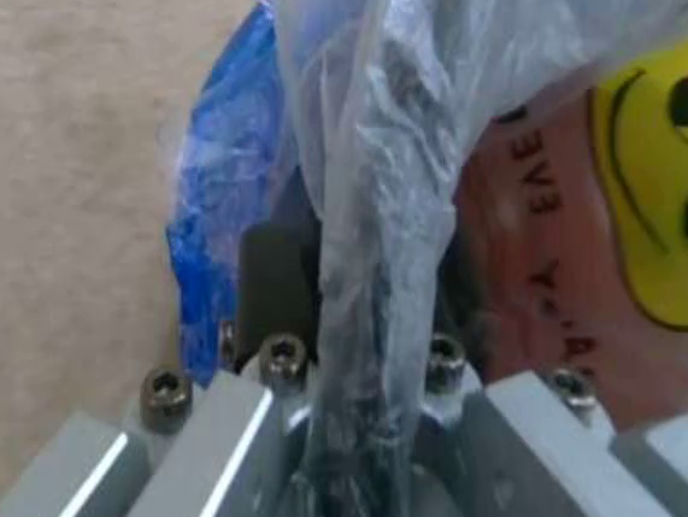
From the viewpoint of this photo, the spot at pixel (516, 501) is 3.5 in away.
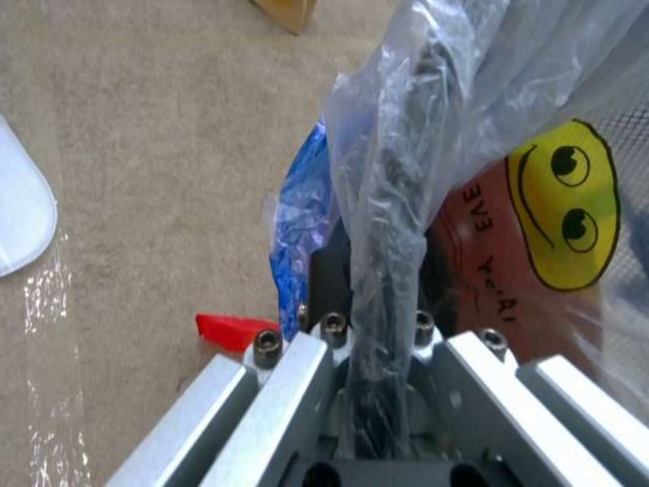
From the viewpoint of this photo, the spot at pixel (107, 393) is 13.4 in away.
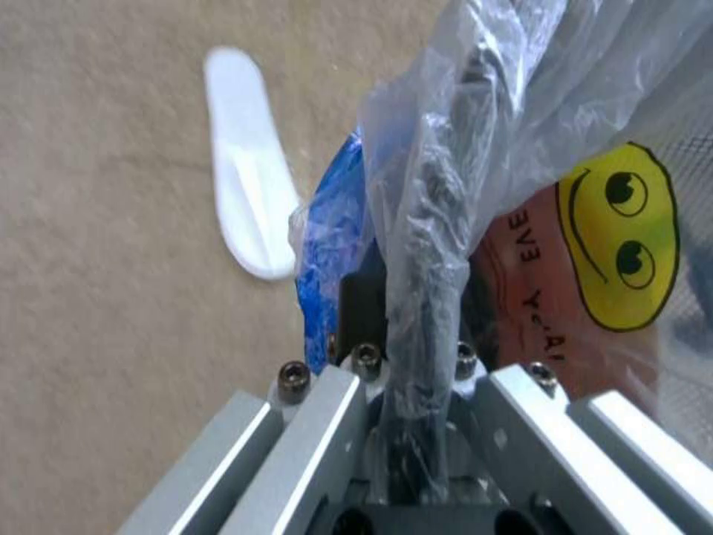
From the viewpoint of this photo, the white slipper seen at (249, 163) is 19.4 in away.
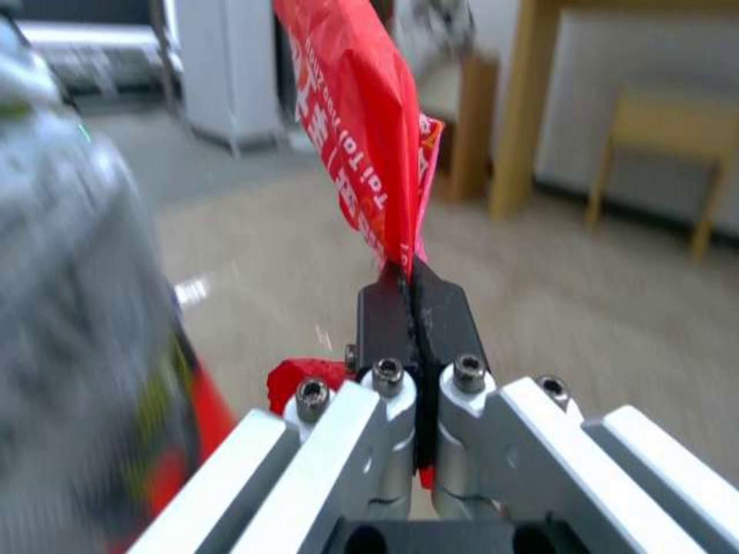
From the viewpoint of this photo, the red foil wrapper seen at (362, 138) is 4.7 in away.
